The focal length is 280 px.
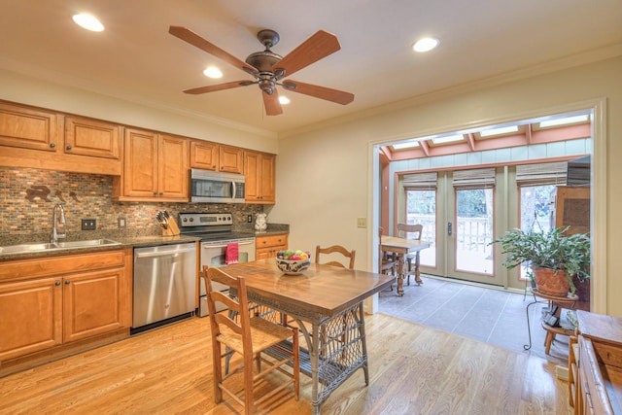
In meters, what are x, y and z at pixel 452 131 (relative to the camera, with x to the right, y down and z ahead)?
(1.41, -0.76, 2.84)

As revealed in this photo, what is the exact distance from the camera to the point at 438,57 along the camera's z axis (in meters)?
2.24

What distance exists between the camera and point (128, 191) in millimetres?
3045

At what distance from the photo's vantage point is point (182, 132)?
346 centimetres

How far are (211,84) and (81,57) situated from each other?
992 millimetres

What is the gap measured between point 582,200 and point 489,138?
2235 mm

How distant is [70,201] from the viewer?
290 centimetres

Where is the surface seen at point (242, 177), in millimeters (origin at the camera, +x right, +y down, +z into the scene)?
(-986, -434, 4094)

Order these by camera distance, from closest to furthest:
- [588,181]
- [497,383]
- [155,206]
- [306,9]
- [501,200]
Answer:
1. [306,9]
2. [497,383]
3. [588,181]
4. [155,206]
5. [501,200]

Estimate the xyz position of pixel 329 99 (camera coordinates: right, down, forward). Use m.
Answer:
(0.14, -0.79, 2.09)

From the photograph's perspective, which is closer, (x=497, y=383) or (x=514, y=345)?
(x=497, y=383)

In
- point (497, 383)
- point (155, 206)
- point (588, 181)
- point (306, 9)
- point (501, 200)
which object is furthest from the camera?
point (501, 200)

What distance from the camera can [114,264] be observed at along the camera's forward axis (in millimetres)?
2635

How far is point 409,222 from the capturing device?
18.3ft

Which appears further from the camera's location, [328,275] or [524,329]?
[524,329]

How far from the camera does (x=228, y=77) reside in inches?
102

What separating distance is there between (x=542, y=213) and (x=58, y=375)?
5.90 meters

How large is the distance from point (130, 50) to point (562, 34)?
121 inches

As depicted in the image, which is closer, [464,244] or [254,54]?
[254,54]

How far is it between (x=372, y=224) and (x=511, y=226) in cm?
264

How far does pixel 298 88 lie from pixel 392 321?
2647 mm

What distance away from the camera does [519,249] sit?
2.47 meters

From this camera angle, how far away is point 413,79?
103 inches
